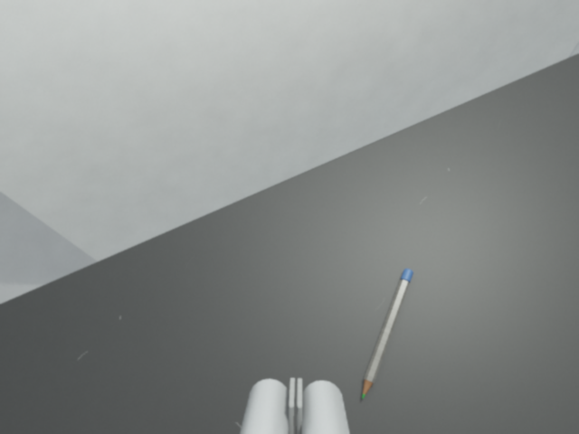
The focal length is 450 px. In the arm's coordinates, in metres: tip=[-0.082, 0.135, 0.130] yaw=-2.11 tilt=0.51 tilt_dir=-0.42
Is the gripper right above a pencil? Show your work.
Pencil: at (386, 330)
Where the gripper would land: (316, 423)
Gap right in the image ≈ 0.053 m
Gap up in the image ≈ 0.064 m
Image right, in the arm's axes = (cos(yaw), sin(yaw)) = (cos(-2.11), sin(-2.11)) = (-0.513, -0.858)
Image up, in the arm's axes = (-sin(yaw), cos(yaw)) = (0.858, -0.513)
Move = gap right × image right + gap up × image up = 0.053 × (-0.513, -0.858) + 0.064 × (0.858, -0.513) = (0.028, -0.078) m
New position = tip + move = (-0.082, 0.135) + (0.028, -0.078) = (-0.054, 0.057) m
Length of the move = √(0.028² + (-0.078)²) = 0.083 m
Lined up (within 0.02 m)? 0.083 ≥ 0.02, so no
